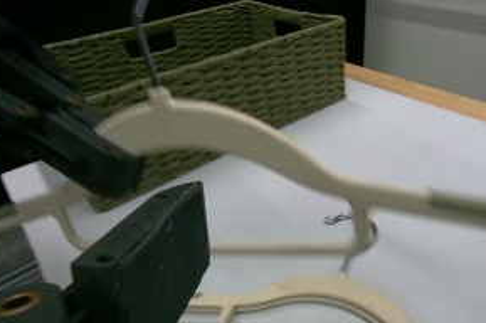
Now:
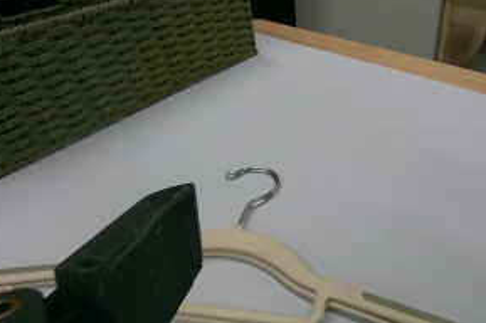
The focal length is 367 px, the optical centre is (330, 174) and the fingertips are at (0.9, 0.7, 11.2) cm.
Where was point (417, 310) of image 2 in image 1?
out of view
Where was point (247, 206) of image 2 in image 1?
[348, 254]
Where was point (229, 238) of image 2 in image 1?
[334, 285]
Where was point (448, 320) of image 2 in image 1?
out of view
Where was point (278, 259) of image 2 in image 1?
[382, 313]
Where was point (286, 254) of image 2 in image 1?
[390, 308]
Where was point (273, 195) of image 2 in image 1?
[371, 245]
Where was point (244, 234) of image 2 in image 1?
[348, 283]
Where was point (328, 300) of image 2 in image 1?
out of view
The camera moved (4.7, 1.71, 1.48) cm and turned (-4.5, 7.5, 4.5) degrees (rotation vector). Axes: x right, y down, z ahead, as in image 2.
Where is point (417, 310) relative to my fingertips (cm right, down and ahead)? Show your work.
Match in image 1: out of view, so can't triangulate
Estimated depth ~ 22.5 cm
Right of the camera = (x - centre x) * depth / focal length = (417 - 330) * 22.5 / 367 = 5.3 cm
Down from the camera = (y - centre y) * depth / focal length = (310 - 174) * 22.5 / 367 = 8.3 cm
Offset = (right, down, depth) - fingertips = (5.3, 8.3, 22.5) - (0.9, 0.7, 11.2) = (4.4, 7.6, 11.3) cm
Would the fingertips close on that exact spot? no
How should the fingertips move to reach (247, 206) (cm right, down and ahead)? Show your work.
Match in image 1: (348, 254)
Lens distortion: small
Without the rotation = (348, 254) rotated by (4.5, -7.5, -4.5) degrees = (305, 225)
Shift in x = 305 - 247 = 58 px
Pixels from centre = 305 - 330 = -25 px
Depth = (focal length * move right - pixels from centre * move ahead) / shift = (367 * 4.7 - (-25) * 1.48) / 58 = (1724.9 - (-37)) / 58 = 1761.9 / 58 = 30.4 cm
Right of the camera = (x - centre x) * depth / focal length = (247 - 330) * 30.4 / 367 = -6.9 cm
Down from the camera = (y - centre y) * depth / focal length = (206 - 174) * 30.4 / 367 = 2.7 cm
Offset = (right, down, depth) - fingertips = (-6.9, 2.7, 30.4) - (0.9, 0.7, 11.2) = (-7.8, 2.0, 19.2) cm
Would the fingertips close on that exact spot? no
